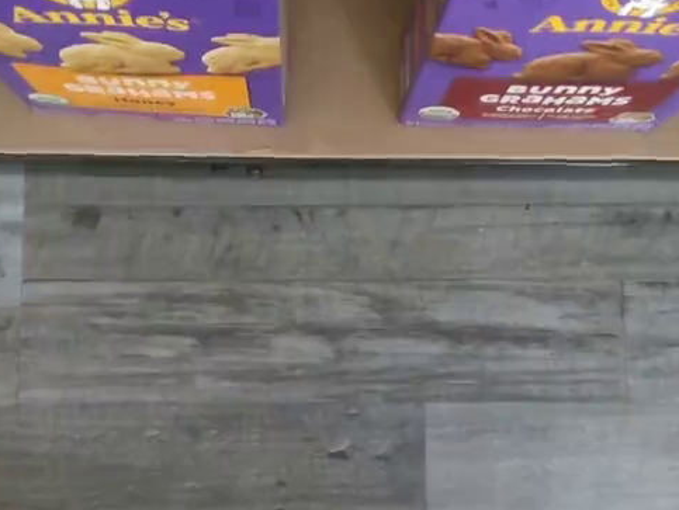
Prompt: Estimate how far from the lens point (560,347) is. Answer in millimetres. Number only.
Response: 529

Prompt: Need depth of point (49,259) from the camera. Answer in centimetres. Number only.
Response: 51.9

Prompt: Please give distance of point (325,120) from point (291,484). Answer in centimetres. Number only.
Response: 21.8

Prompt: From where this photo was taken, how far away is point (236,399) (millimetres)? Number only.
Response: 514

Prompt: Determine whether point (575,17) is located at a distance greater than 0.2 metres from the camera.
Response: yes

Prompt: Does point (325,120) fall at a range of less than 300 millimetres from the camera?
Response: no

